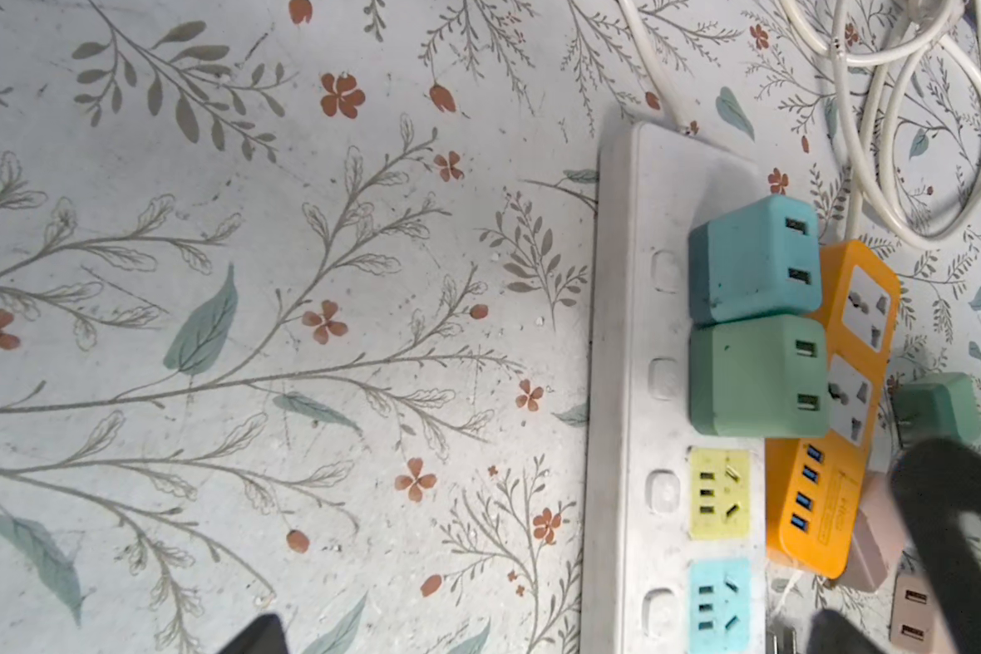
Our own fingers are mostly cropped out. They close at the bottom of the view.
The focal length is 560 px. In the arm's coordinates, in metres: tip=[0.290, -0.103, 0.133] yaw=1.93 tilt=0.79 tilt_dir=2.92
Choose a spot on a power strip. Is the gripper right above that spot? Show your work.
Power strip: at (614, 309)
Spot straight below the gripper: (382, 529)
Error right in the picture: about 0.085 m
Error up in the picture: about 0.077 m
Picture right, in the arm's axes = (cos(yaw), sin(yaw)) = (cos(1.93), sin(1.93)) = (-0.352, 0.936)
Picture up, in the arm's axes = (-sin(yaw), cos(yaw)) = (-0.936, -0.352)
Move = error right * picture right + error up * picture up = 0.085 * (-0.352, 0.936) + 0.077 * (-0.936, -0.352) = (-0.102, 0.052) m
Target = tip + move = (0.290, -0.103) + (-0.102, 0.052) = (0.188, -0.051) m
Length of the move = sqrt((-0.102)^2 + 0.052^2) = 0.114 m
Lined up (within 0.02 m)? 0.114 >= 0.02, so no
